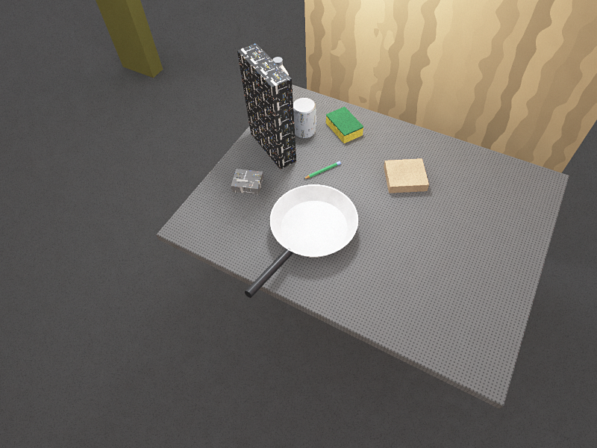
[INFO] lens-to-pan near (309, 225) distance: 128 cm
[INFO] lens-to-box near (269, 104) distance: 123 cm
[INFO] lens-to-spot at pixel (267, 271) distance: 113 cm
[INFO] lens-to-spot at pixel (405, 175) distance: 134 cm
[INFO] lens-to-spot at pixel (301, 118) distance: 141 cm
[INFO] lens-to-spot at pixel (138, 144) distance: 245 cm
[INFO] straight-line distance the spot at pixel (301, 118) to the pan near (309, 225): 36 cm
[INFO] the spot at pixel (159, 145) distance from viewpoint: 244 cm
